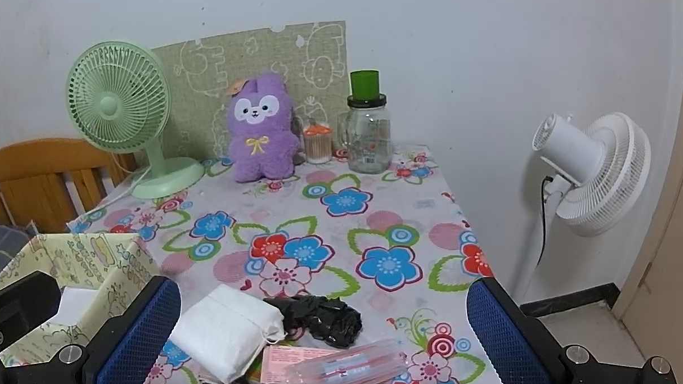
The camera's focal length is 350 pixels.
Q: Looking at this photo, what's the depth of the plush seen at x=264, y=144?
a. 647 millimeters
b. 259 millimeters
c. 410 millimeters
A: a
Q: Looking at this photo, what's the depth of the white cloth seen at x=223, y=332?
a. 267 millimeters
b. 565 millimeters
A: a
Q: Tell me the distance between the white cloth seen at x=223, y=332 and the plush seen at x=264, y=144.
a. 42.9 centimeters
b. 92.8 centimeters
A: a
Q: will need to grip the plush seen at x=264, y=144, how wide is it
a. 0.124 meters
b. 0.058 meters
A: a
